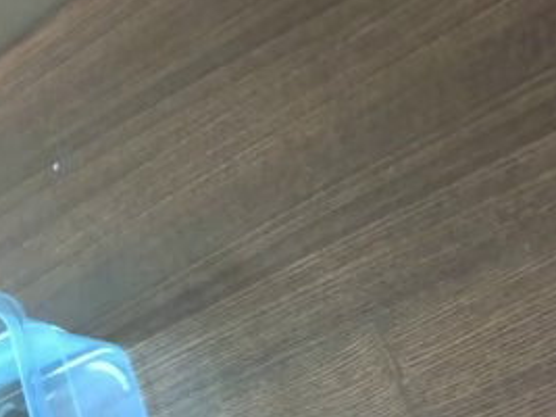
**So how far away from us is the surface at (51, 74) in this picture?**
approximately 0.438 metres

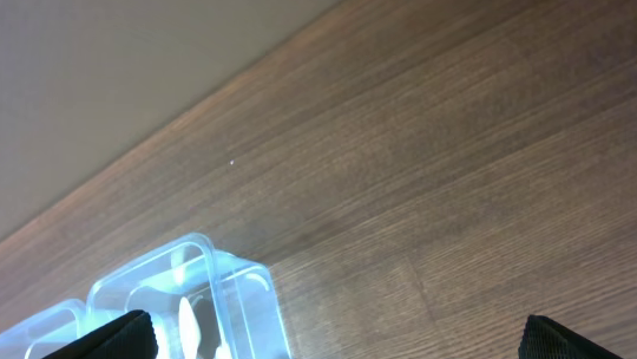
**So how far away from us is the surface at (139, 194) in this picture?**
approximately 0.478 metres

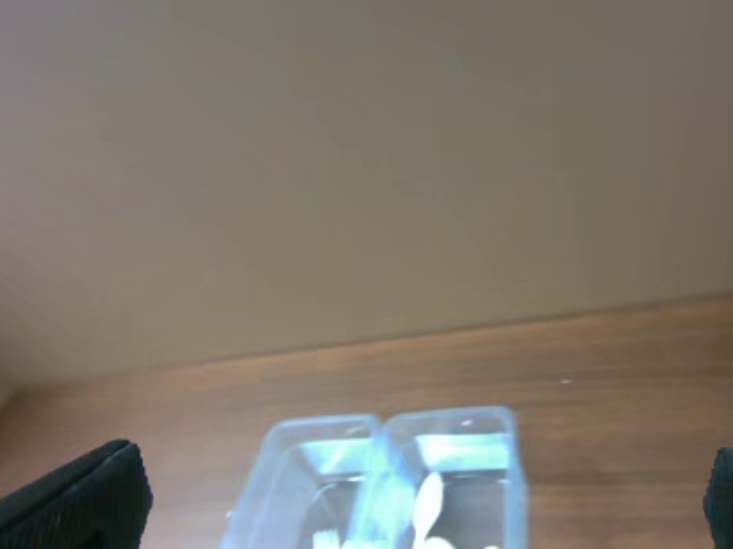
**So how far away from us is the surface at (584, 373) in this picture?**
approximately 0.639 metres

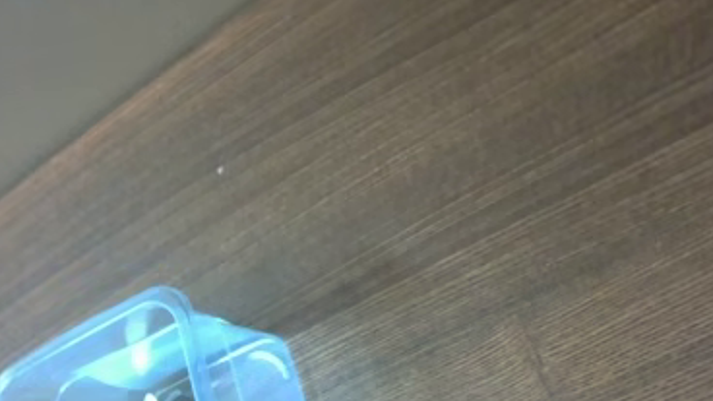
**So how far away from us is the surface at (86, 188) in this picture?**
approximately 0.484 metres

